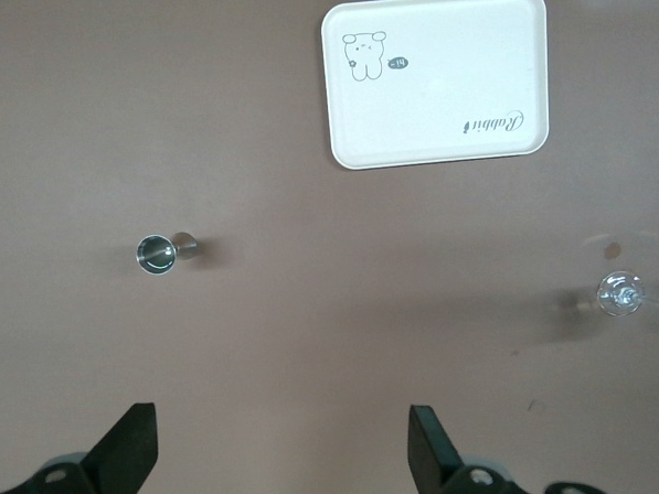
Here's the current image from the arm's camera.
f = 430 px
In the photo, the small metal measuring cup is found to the left of the gripper.
